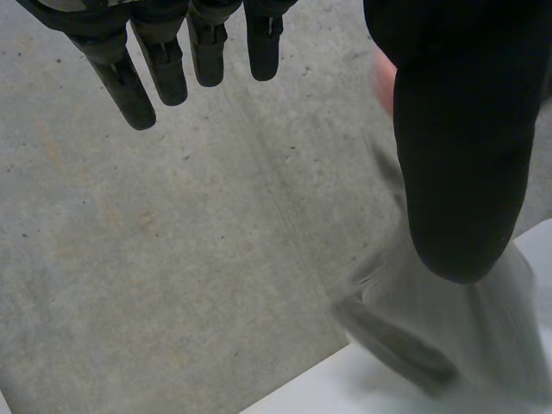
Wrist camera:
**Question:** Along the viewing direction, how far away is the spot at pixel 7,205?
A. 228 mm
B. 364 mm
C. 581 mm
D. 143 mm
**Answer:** C

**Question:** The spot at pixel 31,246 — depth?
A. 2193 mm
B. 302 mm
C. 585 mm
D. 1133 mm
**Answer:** C

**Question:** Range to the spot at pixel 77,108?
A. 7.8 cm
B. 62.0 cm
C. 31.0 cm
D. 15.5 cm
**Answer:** B

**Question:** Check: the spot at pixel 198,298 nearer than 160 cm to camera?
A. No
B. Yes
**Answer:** B

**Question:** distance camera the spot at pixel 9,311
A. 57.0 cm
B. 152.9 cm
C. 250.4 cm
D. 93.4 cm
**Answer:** A

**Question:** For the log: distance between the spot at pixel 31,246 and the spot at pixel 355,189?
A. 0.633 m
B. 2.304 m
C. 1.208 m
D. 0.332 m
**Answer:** A

